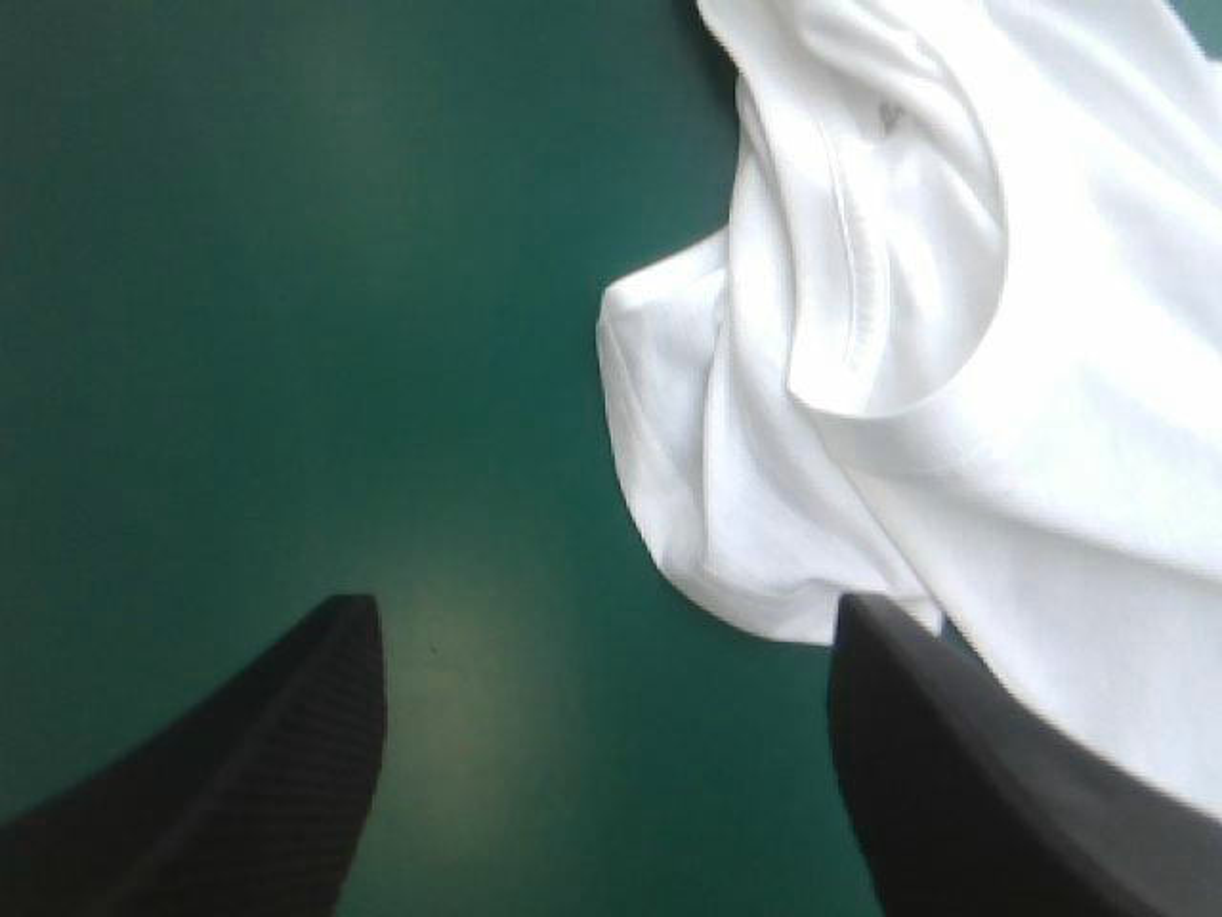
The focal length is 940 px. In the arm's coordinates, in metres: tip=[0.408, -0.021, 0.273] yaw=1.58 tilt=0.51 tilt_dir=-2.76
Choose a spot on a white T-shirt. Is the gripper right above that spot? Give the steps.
White T-shirt: pixel (927, 383)
Spot straight below the gripper: (727, 566)
Error right in the picture ≈ 0.065 m
Error up in the picture ≈ 0.055 m
Picture right, in the arm's axes = (cos(yaw), sin(yaw)) = (cos(1.58), sin(1.58)) = (-0.009, 1.000)
Picture up, in the arm's axes = (-sin(yaw), cos(yaw)) = (-1.000, -0.009)
Move = error right × picture right + error up × picture up = 0.065 × (-0.009, 1.000) + 0.055 × (-1.000, -0.009) = (-0.056, 0.065) m
Goal = tip + move = (0.408, -0.021) + (-0.056, 0.065) = (0.352, 0.044) m
Distance to move = √((-0.056)² + 0.065²) = 0.086 m
Lined up (within 0.02 m)? 0.086 ≥ 0.02, so no
